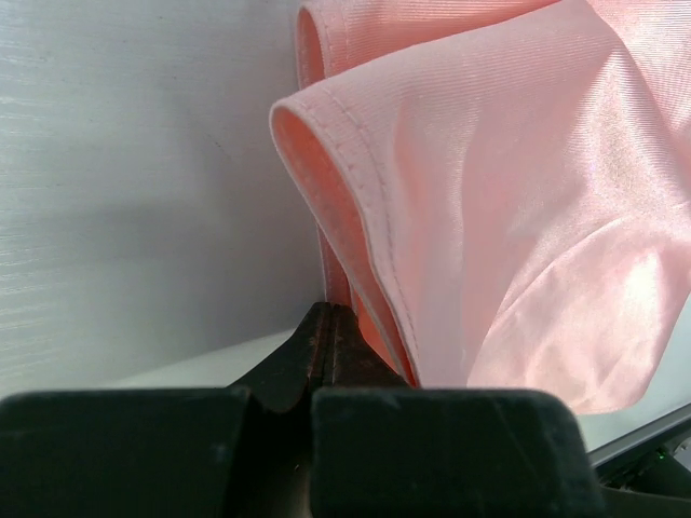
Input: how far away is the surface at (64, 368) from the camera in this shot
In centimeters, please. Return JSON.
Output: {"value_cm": 11.8}
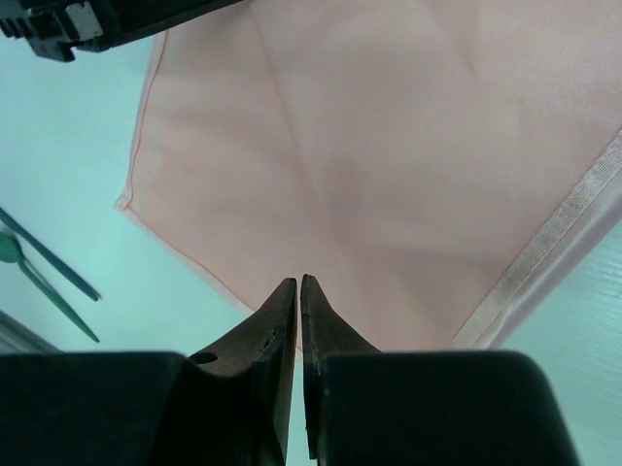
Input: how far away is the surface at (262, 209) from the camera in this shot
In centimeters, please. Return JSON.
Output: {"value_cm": 22.7}
